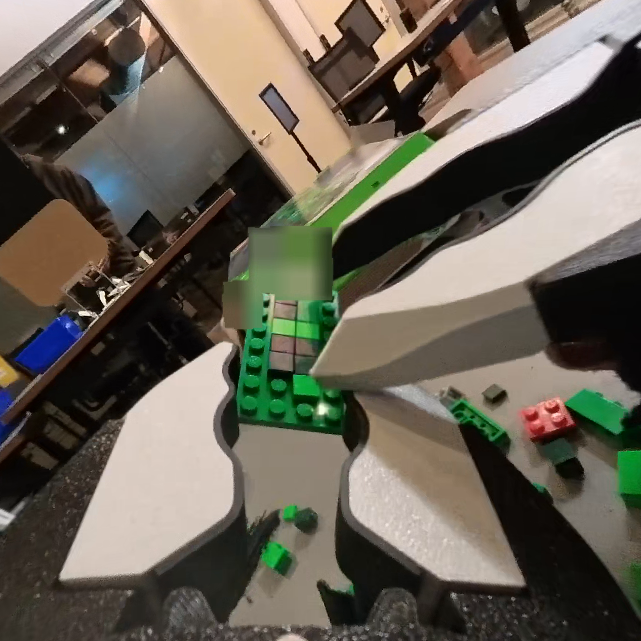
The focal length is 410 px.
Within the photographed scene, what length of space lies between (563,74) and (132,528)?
14.6 cm

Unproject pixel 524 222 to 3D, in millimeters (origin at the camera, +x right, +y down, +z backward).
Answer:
(38, -17, -85)

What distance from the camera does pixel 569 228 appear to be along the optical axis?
77 millimetres

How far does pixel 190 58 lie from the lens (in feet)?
12.215

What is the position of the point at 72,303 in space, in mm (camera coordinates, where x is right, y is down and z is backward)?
(-992, -54, -1564)

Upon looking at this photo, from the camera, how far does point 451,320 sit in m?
0.082

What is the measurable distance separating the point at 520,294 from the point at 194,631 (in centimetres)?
7.2

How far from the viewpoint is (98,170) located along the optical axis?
3475mm

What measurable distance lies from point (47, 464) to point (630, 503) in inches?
101.67

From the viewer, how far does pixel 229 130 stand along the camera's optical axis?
3997 millimetres

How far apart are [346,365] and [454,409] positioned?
0.124 meters

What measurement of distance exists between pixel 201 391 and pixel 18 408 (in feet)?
5.404

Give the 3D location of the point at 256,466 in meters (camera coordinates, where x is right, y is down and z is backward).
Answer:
(-0.048, 0.110, -0.285)

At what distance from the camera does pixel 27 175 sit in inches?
52.42

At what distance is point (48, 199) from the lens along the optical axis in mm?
1396

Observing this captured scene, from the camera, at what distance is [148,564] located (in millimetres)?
56

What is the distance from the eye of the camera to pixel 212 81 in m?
3.891
